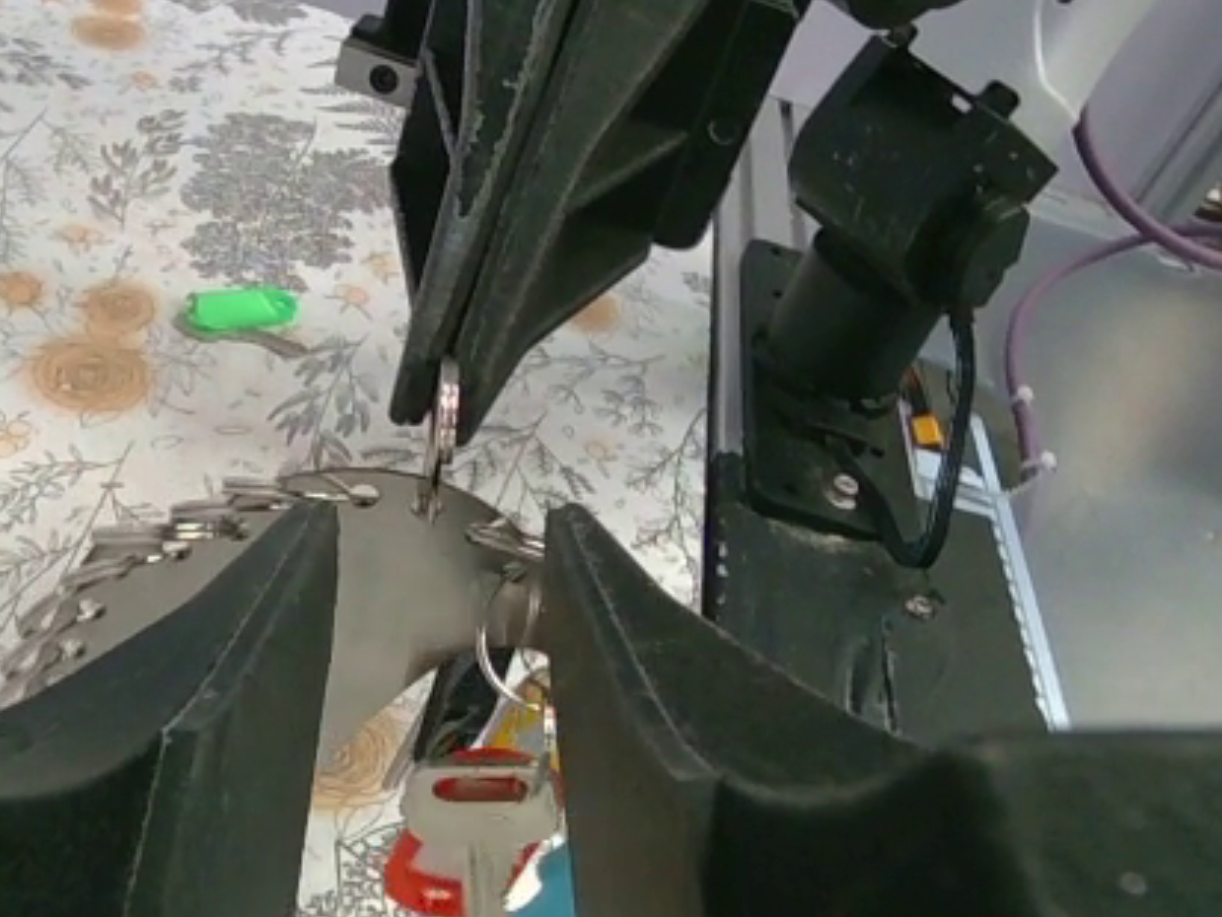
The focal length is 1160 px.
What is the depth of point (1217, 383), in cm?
60.9
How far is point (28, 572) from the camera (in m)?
0.346
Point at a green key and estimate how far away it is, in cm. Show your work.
Location: (229, 309)
Edge pixels: (187, 314), (296, 305)
Size in pixels = √((296 − 187)² + (314 − 305)²) = 109 px
Actual size ≈ 4.5 cm
Distance from the camera = focal length × actual size / size in pixels = 1160 × 4.5 / 109 = 47.9 cm
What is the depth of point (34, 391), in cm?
40.4
